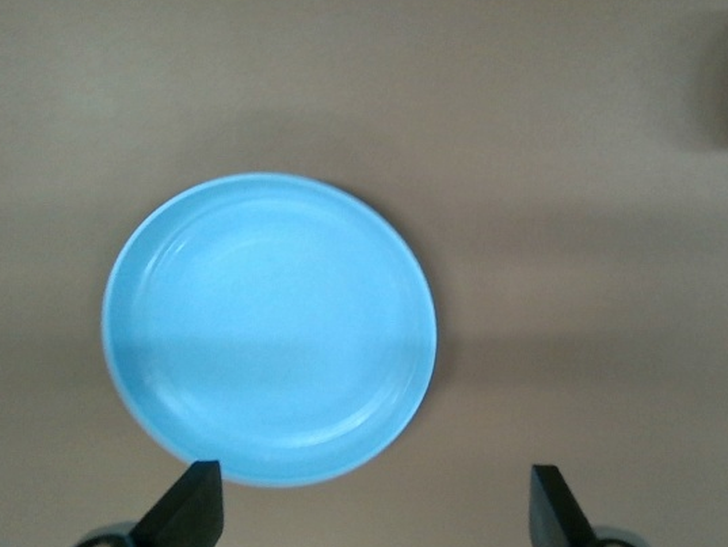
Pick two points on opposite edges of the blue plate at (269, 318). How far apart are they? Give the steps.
True span ≈ 20.0 cm
Edges: (114, 264), (424, 390)
Span in pixels = sqrt((424 - 114)^2 + (390 - 264)^2) = 335 px
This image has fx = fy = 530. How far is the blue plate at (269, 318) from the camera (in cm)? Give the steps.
Distance from the camera = focal length * true span / span in pixels = 530 * 20.0 / 335 = 31.6 cm
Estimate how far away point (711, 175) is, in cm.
32.5
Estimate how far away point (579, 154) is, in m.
0.320
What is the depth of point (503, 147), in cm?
31.7
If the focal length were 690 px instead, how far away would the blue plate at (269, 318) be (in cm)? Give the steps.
Distance from the camera = focal length * true span / span in pixels = 690 * 20.0 / 335 = 41.2 cm
